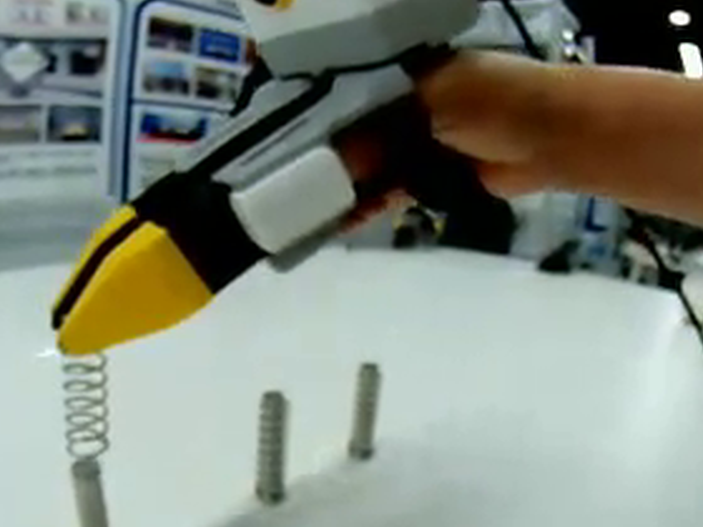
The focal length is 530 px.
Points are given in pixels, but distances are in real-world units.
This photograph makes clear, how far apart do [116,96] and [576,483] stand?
7.771 feet

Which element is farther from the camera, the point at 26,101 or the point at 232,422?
the point at 26,101

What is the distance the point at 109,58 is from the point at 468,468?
7.711 feet

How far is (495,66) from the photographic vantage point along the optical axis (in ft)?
0.586

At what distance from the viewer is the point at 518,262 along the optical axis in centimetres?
170.8

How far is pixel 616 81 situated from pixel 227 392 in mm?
336

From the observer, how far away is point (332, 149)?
0.483 feet

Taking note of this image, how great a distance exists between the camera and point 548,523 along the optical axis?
0.245 meters

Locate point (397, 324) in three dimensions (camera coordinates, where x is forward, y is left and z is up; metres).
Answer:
(0.661, -0.058, -0.076)

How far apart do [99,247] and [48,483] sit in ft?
0.517

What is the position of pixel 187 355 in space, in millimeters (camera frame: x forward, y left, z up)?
(475, 154, -83)

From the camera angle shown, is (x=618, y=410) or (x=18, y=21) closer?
(x=618, y=410)

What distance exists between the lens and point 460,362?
52.2 centimetres

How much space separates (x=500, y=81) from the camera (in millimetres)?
177

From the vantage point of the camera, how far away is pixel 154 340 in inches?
20.00

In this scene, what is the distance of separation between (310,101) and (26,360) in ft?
1.282

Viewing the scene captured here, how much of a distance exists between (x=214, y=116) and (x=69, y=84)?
0.785m

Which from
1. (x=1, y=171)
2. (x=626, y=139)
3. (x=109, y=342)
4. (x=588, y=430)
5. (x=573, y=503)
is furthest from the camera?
(x=1, y=171)

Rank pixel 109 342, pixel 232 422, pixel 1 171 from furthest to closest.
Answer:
pixel 1 171
pixel 232 422
pixel 109 342

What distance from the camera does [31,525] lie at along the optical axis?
0.642 ft

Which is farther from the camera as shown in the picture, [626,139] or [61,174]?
[61,174]

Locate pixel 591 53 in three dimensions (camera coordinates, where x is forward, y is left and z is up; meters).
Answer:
(2.630, -1.342, 1.228)

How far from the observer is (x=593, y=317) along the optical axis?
2.867ft
